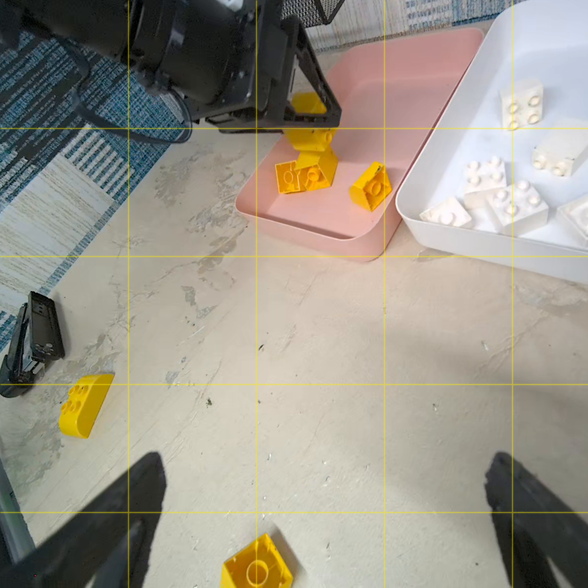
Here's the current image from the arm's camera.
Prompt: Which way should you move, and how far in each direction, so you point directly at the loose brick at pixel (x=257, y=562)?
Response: Left: 4.1 cm, then down: 14.6 cm.

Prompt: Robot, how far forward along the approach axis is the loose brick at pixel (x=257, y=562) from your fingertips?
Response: About 5.1 cm.

